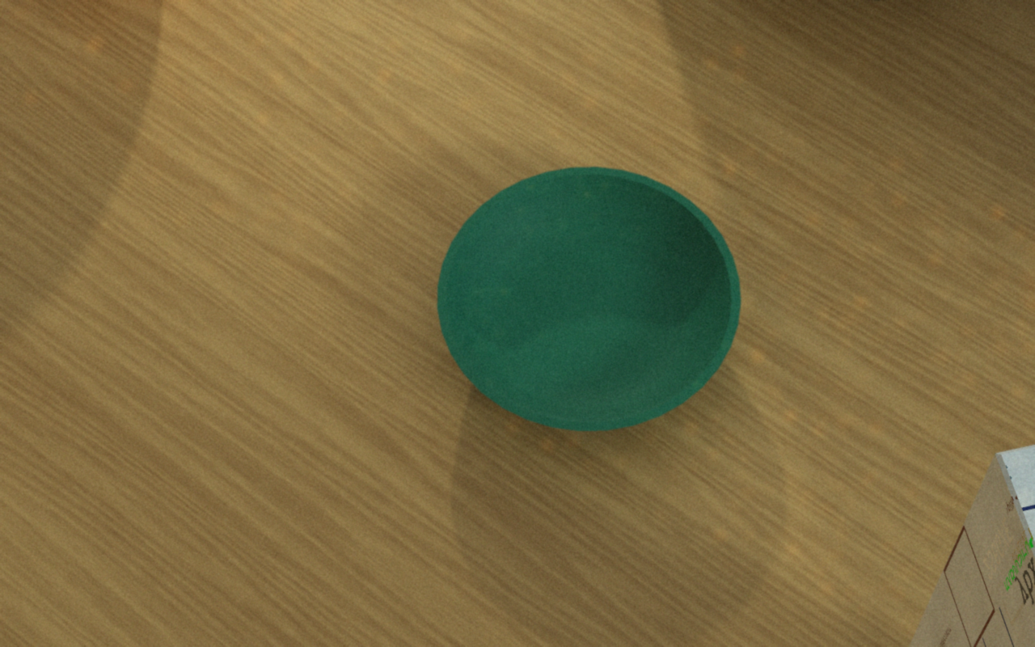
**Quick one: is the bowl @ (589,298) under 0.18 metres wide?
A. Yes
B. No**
A

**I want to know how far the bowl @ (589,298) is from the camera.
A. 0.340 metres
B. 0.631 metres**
B

